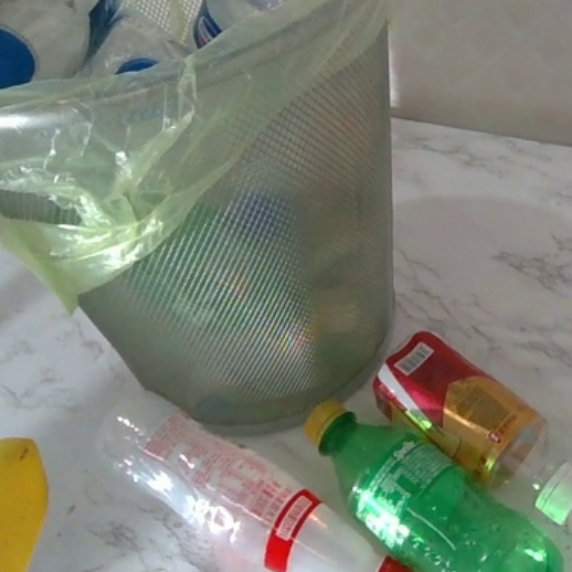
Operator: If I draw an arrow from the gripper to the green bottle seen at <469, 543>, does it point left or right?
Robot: Right.
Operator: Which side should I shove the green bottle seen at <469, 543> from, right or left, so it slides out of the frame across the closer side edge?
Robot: Left.
